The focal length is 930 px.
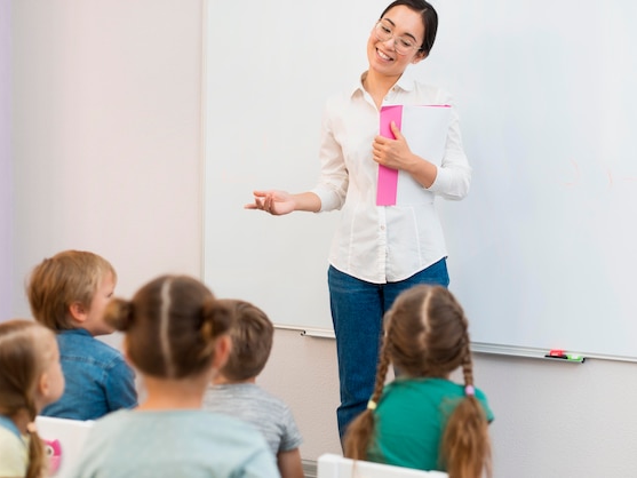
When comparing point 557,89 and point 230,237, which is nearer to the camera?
point 557,89

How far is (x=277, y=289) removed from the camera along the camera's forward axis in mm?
3393

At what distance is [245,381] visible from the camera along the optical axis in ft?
6.76

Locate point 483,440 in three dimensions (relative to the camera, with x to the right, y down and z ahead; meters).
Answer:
(0.33, 0.40, 1.83)

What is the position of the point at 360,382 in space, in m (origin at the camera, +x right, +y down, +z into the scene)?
(0.13, 0.43, 2.81)

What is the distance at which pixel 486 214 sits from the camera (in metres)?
2.96

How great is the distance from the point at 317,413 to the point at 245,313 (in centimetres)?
139

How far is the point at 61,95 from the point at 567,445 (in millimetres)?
2390

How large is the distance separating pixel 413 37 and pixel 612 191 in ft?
2.49

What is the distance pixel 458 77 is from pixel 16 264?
2.07m

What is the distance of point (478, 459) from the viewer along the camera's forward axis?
1.81 metres

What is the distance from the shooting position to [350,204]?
2.81m

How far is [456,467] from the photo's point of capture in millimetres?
1803

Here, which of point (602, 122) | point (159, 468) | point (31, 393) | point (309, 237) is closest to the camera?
point (159, 468)

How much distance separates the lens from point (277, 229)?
338 cm

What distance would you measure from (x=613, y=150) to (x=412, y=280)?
0.72 m

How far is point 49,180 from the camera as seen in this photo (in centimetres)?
385

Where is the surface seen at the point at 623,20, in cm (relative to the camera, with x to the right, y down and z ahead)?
(90, -65, 273)

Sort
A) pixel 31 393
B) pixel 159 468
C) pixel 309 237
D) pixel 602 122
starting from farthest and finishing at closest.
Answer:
pixel 309 237 > pixel 602 122 > pixel 31 393 > pixel 159 468

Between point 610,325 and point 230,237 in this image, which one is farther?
point 230,237

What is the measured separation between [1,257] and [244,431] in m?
2.75

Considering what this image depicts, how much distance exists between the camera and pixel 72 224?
3817mm

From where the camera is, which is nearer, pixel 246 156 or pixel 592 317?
pixel 592 317
